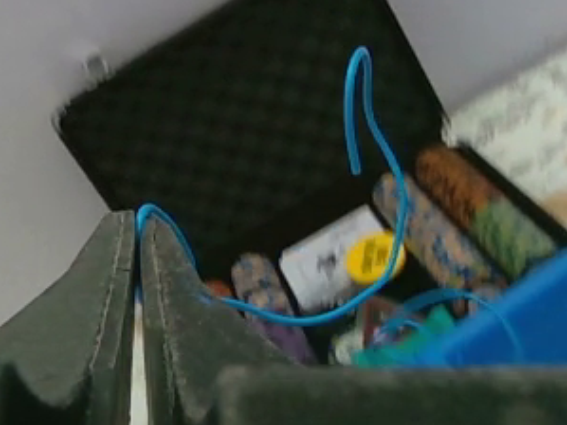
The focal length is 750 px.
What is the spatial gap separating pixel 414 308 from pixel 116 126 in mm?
285

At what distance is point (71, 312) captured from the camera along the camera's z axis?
9.1 centimetres

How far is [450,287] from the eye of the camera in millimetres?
566

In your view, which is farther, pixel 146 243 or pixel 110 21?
pixel 110 21

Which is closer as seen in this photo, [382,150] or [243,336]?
[243,336]

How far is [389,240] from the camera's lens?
639mm

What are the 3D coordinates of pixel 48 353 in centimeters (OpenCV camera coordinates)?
(-2.5, 1.5, 7.7)

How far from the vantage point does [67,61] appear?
634 mm

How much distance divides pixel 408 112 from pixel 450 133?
0.089m

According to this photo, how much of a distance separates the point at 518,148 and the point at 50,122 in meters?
0.421

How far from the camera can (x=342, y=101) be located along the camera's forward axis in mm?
675

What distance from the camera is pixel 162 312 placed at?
0.309 feet

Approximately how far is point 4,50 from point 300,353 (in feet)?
1.160

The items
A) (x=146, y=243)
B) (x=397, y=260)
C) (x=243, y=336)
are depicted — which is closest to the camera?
(x=243, y=336)

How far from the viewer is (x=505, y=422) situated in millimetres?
36

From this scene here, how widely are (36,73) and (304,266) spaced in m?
0.291

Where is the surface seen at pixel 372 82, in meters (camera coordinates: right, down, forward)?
(0.077, -0.115, 0.672)

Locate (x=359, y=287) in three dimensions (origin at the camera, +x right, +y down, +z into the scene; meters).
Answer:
(0.058, 0.059, 0.625)

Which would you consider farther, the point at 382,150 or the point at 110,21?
the point at 382,150

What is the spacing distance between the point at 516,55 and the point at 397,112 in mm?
165

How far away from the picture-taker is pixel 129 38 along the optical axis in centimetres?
64.2

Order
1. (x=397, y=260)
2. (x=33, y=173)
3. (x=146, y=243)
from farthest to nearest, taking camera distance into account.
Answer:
(x=33, y=173) > (x=397, y=260) > (x=146, y=243)

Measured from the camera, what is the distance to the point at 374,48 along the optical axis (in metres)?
0.659
